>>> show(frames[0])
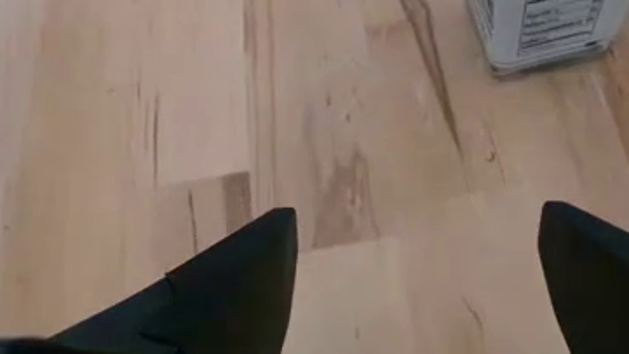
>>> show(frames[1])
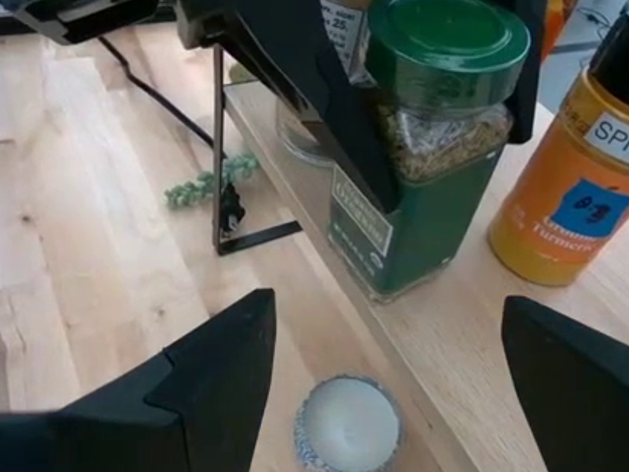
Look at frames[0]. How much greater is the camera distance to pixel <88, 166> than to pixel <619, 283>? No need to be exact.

Depth difference is 0.13 meters.

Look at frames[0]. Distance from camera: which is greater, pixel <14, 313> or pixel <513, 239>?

Pixel <14, 313> sits farther back.

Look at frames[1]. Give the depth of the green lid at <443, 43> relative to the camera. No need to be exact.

Around 0.13 meters.

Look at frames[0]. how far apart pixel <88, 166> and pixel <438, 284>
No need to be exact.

About 0.13 meters.

